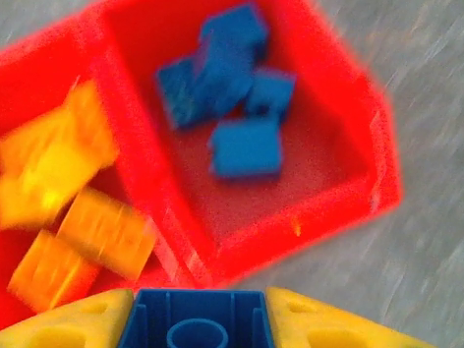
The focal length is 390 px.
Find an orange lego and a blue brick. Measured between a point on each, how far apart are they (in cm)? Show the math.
Orange lego: pixel (53, 275), depth ≈ 22.3 cm
Blue brick: pixel (241, 25), depth ≈ 26.1 cm
Gap across the image ≈ 19.6 cm
Depth gap = 26.1 - 22.3 = 3.8 cm
Distance = √(gap across the image² + depth gap²) = √(19.6² + 3.8²) = 20.0 cm
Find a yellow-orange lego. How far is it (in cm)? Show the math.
Position in the image: (106, 230)
Opposite edges: (95, 259), (124, 204)
Apparent span = √((124 - 95)² + (259 - 204)²) = 62 px
Physical span ≈ 3.9 cm
Distance from the camera = focal length · physical span / apparent span = 390 · 3.9 / 62 = 24.5 cm
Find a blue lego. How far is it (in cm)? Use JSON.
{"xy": [187, 334], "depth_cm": 8.7}
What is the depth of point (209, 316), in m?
0.091
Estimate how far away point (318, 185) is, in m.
0.251
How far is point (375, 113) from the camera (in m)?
0.185
